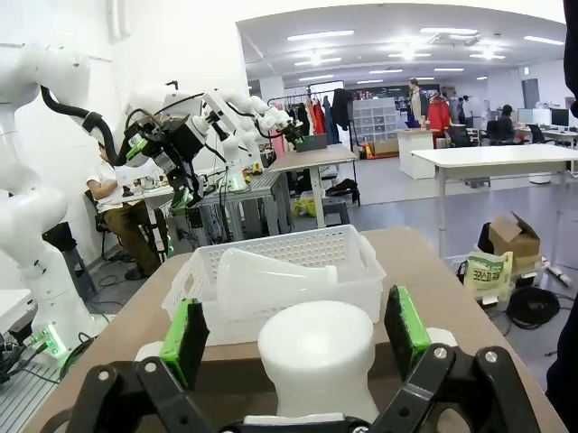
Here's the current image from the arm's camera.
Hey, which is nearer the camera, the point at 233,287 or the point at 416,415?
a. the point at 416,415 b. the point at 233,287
a. the point at 416,415
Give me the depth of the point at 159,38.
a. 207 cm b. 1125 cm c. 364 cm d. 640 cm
c. 364 cm
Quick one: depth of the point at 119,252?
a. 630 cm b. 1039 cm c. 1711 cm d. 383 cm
d. 383 cm
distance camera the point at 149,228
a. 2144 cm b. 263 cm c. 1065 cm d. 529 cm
b. 263 cm
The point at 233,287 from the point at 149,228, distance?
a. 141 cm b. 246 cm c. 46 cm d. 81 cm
b. 246 cm
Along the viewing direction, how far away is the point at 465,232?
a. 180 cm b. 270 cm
b. 270 cm
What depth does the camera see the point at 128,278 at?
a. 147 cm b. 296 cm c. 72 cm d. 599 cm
b. 296 cm
